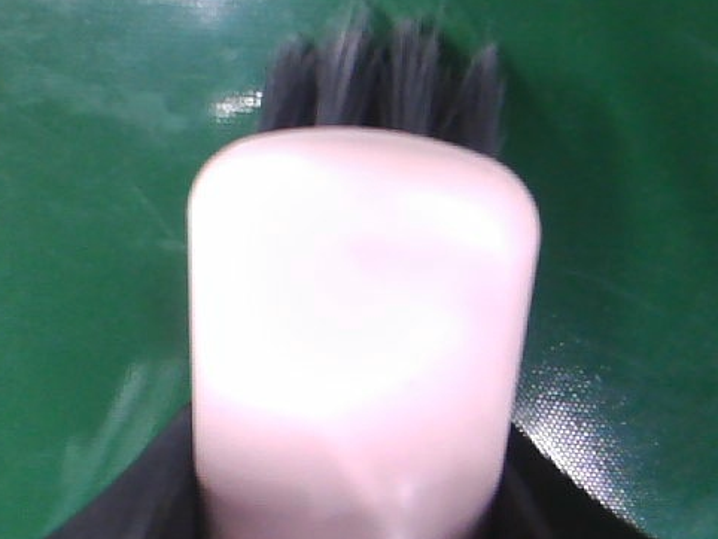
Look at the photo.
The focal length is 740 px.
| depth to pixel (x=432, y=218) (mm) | 85 |
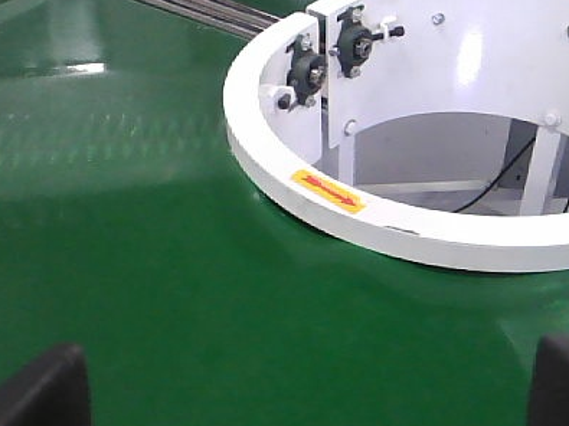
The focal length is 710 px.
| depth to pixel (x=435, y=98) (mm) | 1142 |
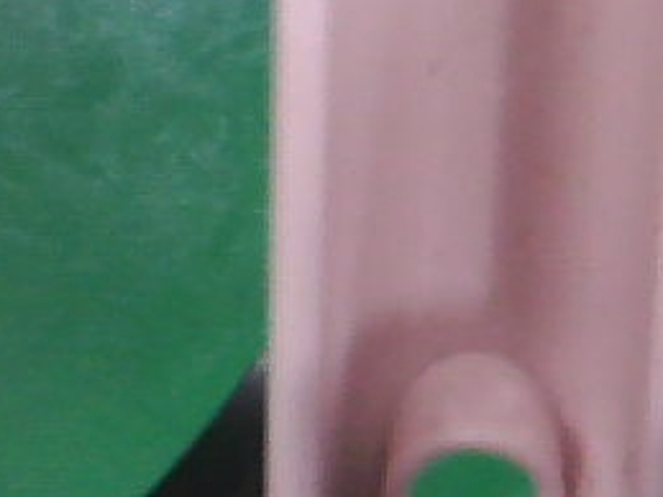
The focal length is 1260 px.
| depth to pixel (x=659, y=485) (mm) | 92 |
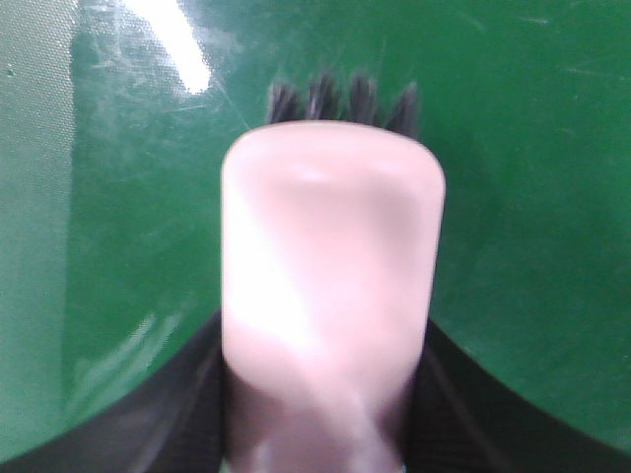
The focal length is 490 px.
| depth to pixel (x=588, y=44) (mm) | 185 |
